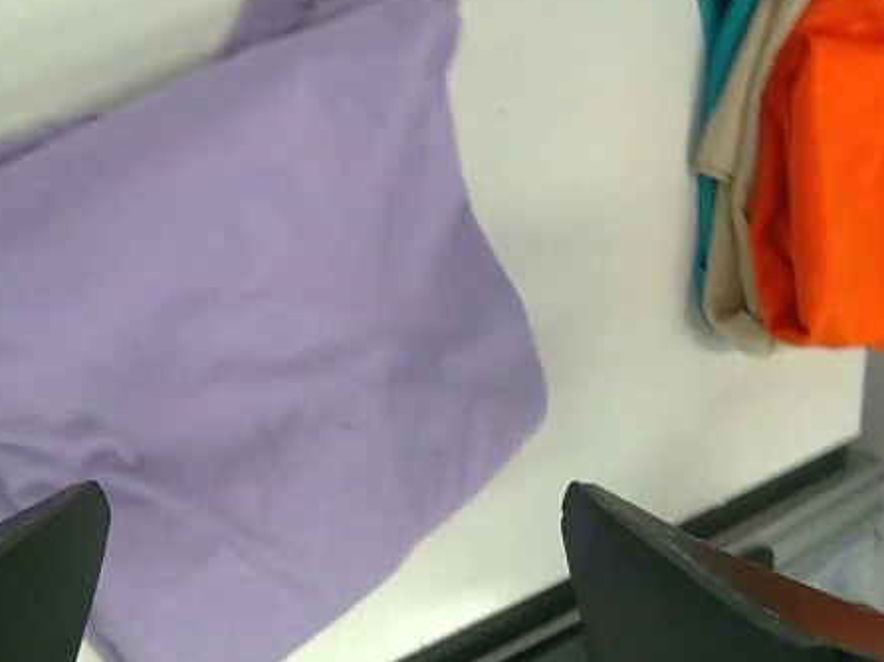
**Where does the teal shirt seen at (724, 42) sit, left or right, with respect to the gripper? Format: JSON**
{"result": "right"}

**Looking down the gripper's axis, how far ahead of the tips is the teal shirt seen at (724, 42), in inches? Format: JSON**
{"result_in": 14.2}

